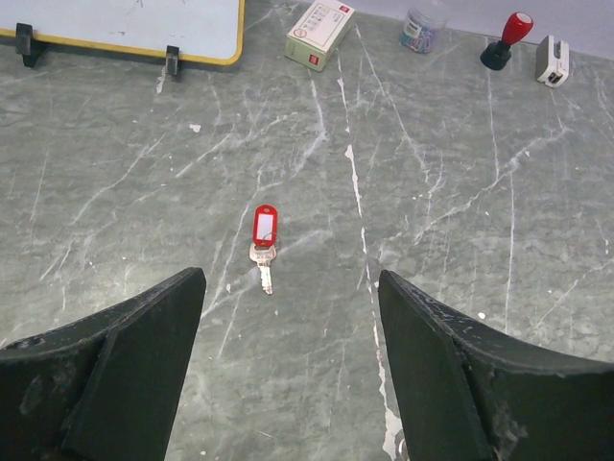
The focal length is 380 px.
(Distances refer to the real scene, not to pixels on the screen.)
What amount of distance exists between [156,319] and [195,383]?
21.9cm

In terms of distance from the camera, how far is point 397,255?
391 mm

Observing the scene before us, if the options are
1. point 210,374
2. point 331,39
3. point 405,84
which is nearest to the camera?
point 210,374

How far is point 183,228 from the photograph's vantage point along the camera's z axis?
14.05 inches

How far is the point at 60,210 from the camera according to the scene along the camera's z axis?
34.1cm

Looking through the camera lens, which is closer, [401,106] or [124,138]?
[124,138]

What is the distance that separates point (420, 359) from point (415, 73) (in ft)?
1.758

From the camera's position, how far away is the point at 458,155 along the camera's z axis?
1.581 ft

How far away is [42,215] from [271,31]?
0.377m

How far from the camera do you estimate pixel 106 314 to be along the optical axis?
0.314ft

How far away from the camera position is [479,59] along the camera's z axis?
0.596 meters

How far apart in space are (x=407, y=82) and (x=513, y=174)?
7.58 inches

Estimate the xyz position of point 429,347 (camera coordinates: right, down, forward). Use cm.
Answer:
(3.0, 2.8, 9.0)

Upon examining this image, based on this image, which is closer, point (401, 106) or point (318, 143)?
point (318, 143)

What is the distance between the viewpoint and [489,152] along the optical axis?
498mm

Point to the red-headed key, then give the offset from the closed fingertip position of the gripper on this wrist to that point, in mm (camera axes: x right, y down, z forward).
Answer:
(263, 235), offset (-43, -16, 216)

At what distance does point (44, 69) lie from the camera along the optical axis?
410mm

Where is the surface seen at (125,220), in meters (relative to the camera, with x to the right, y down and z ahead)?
(-0.169, -0.012, 0.349)
